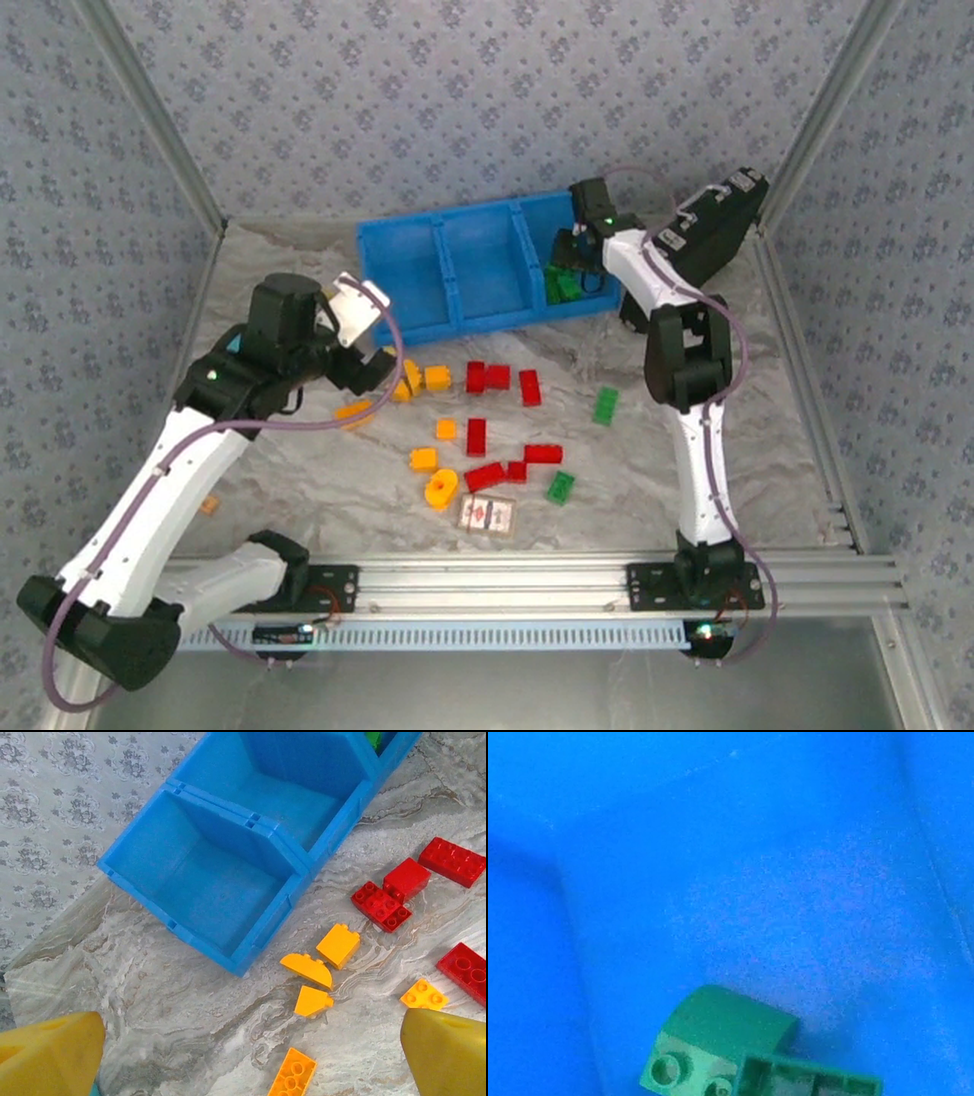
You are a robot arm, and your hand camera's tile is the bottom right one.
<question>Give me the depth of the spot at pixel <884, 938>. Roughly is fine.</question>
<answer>15cm</answer>
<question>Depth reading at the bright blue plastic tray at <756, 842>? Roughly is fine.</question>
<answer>17cm</answer>
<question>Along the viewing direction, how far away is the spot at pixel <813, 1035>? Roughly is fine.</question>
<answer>15cm</answer>
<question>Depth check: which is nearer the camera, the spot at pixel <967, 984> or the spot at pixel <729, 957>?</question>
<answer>the spot at pixel <967, 984></answer>
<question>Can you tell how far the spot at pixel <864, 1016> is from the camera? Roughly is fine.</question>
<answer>15cm</answer>
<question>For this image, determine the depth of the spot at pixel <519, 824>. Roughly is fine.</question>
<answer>17cm</answer>
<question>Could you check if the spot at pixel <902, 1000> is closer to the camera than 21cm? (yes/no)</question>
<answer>yes</answer>
